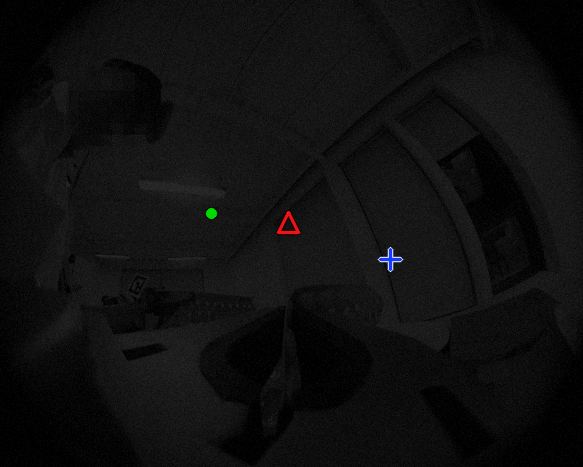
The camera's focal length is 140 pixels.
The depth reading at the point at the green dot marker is 8.1 ft.
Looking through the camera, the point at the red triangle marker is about 6.9 ft away.
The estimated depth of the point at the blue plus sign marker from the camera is 3.5 ft.
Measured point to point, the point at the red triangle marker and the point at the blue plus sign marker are 4.8 ft apart.
